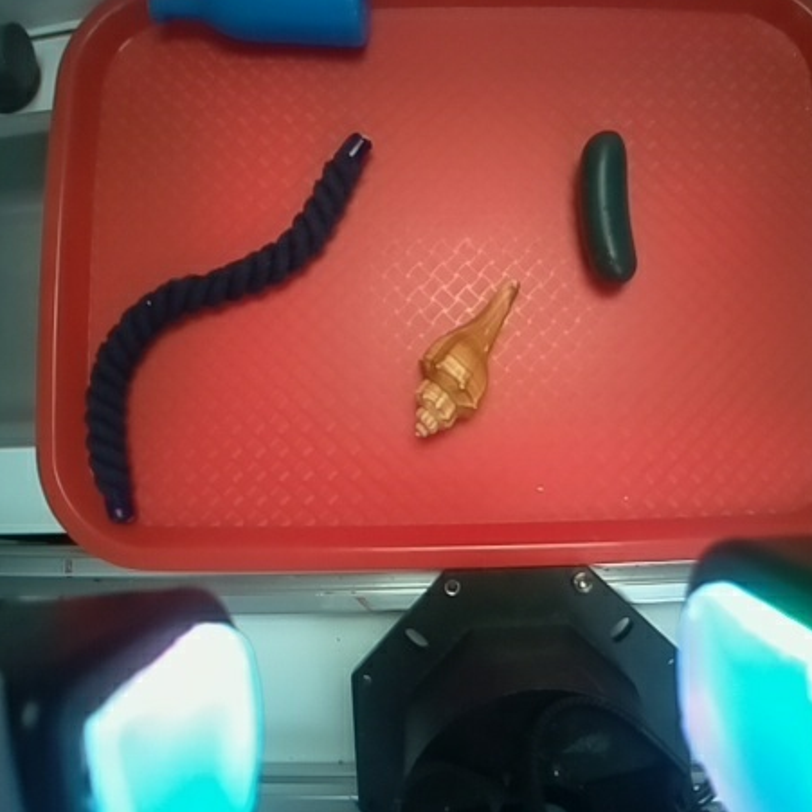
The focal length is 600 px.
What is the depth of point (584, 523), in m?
0.281
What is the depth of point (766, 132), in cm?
29.4
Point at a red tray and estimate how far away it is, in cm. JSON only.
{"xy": [465, 499], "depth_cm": 28.1}
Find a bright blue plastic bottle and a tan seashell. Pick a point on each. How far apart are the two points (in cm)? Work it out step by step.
Bright blue plastic bottle: pixel (267, 11), depth ≈ 27.0 cm
Tan seashell: pixel (461, 364), depth ≈ 26.2 cm
Offset across the image ≈ 19.4 cm
Depth offset = 27.0 − 26.2 = 0.8 cm
Total distance = √(offset across the image² + depth offset²) = √(19.4² + 0.8²) = 19.4 cm
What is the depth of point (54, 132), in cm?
27.4
